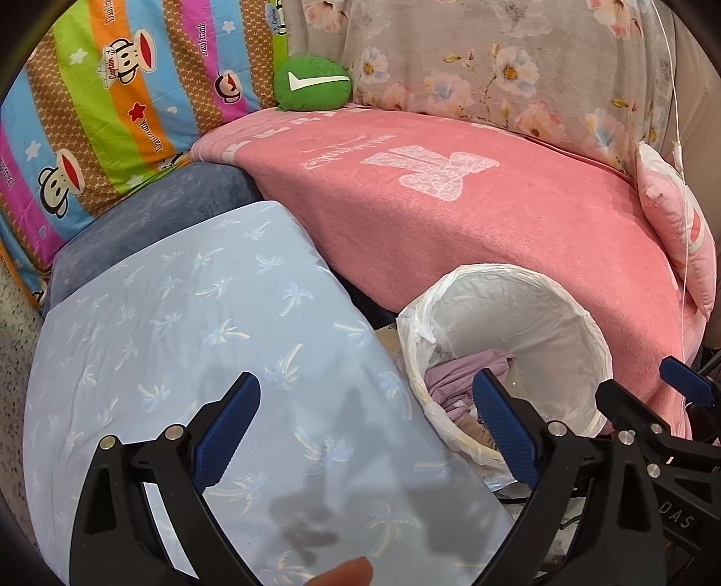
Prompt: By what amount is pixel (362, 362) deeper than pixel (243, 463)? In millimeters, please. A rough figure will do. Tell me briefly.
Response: 72 millimetres farther.

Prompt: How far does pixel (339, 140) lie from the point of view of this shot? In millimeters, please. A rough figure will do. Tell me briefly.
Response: The depth is 615 millimetres.

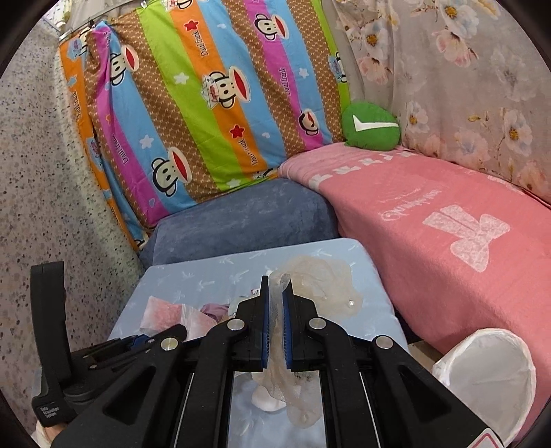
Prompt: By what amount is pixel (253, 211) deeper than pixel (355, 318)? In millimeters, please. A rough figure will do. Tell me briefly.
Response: 489 millimetres farther.

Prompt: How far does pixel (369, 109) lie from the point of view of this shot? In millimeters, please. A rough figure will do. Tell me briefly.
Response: The depth is 1001 millimetres.

